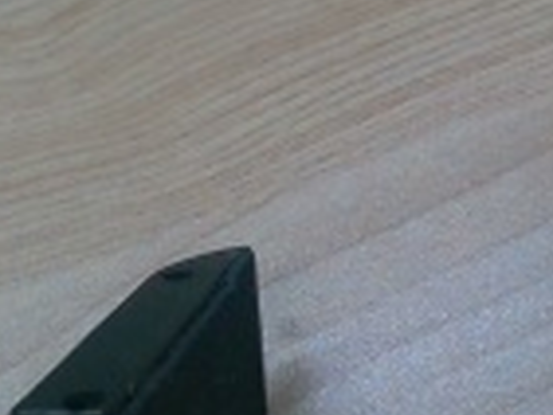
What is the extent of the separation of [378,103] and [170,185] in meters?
0.033

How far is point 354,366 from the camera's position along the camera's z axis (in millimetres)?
110

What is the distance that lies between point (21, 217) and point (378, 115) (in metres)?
0.053

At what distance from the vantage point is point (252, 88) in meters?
0.137

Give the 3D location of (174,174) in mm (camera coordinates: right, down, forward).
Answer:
(-14, -5, 131)

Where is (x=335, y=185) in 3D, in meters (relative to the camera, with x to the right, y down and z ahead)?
(0.009, -0.003, 0.125)

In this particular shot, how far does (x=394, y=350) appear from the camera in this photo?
0.110 m

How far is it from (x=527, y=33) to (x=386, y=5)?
24 millimetres

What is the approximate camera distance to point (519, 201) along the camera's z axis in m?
0.117

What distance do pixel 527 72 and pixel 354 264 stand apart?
1.65 inches

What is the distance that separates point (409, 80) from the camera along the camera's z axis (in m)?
0.132

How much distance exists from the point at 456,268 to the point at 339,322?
0.058 ft

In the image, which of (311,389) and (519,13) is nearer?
(311,389)

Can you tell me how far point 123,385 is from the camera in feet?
0.237

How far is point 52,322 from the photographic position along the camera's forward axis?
12.1cm

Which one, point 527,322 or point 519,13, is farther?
point 519,13

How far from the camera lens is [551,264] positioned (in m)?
0.111

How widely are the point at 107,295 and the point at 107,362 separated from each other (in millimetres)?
45

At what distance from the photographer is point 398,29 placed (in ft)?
0.454

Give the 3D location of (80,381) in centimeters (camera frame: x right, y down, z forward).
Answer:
(-1.6, 1.4, 7.4)
